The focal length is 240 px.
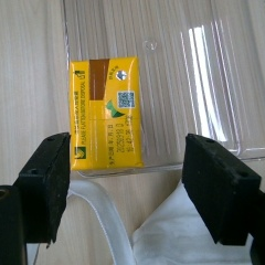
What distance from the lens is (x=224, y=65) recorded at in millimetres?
262

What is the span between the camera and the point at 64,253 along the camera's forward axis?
227 millimetres

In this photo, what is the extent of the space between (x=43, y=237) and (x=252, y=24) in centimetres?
29.2

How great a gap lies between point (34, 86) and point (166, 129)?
0.14 m

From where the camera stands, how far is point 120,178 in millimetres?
240

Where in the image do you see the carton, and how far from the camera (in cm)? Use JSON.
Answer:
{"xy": [107, 114], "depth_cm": 13.2}

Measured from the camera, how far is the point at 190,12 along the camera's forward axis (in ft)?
0.88

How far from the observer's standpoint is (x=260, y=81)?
0.26 meters

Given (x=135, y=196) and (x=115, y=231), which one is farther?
(x=135, y=196)

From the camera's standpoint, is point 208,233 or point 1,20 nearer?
point 208,233

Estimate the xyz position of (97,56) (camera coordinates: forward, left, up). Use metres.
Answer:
(0.254, 0.038, 0.081)

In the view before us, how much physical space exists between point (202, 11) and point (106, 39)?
108 millimetres

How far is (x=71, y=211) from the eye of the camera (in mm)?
233

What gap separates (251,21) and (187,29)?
0.224 ft

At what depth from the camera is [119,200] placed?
237 millimetres

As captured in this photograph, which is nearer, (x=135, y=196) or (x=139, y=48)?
(x=135, y=196)

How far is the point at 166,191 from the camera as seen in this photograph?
24.0cm

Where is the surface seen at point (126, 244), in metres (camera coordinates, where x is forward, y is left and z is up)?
(0.183, 0.005, -0.085)
